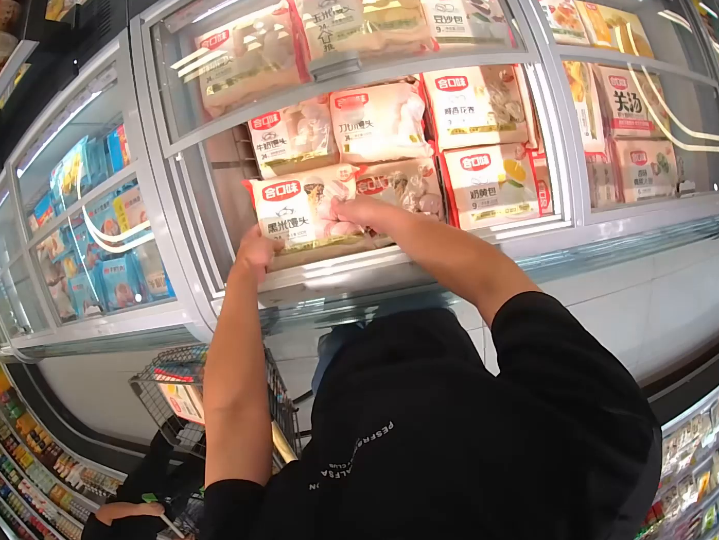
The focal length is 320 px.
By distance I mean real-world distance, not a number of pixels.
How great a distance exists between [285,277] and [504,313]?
1.228 ft

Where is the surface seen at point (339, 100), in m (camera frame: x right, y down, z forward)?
(-0.041, -0.402, 0.670)

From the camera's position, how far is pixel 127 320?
0.62 metres

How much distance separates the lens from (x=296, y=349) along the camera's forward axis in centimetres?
177.7

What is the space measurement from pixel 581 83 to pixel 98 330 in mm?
1428

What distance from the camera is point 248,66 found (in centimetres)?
50.5

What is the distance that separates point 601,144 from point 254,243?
2.745 feet

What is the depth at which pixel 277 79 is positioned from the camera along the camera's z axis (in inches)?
20.56

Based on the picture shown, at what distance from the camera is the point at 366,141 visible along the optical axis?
68.5cm

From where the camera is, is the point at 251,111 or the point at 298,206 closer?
the point at 251,111

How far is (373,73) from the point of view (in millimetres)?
420

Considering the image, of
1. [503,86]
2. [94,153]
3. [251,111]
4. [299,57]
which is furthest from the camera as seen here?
[94,153]

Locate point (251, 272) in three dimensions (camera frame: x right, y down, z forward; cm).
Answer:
(-17.1, 0.4, 48.3)

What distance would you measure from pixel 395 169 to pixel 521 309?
1.670 feet

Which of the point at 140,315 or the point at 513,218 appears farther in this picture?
the point at 513,218

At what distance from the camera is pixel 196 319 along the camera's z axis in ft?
1.94

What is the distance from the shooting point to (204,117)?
56.6 cm

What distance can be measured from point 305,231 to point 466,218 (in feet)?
1.27

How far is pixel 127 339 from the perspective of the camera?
0.81 metres

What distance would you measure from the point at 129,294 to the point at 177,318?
1.904 ft

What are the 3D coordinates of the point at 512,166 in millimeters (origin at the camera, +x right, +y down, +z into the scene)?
(375, -251, 673)

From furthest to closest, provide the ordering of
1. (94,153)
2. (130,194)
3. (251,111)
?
(130,194) > (94,153) > (251,111)

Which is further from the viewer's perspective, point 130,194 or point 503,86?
point 130,194
